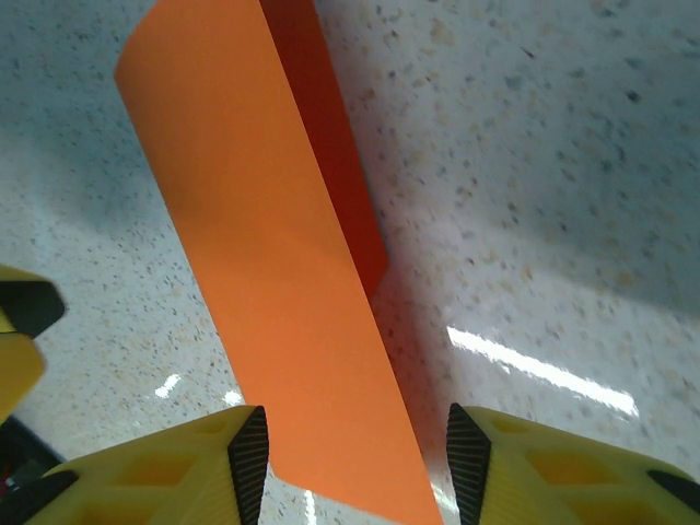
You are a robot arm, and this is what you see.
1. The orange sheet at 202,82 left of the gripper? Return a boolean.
True
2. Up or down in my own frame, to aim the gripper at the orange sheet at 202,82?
Move the gripper up.
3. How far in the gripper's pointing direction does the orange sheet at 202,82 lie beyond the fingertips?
About 3.1 inches, forward only.
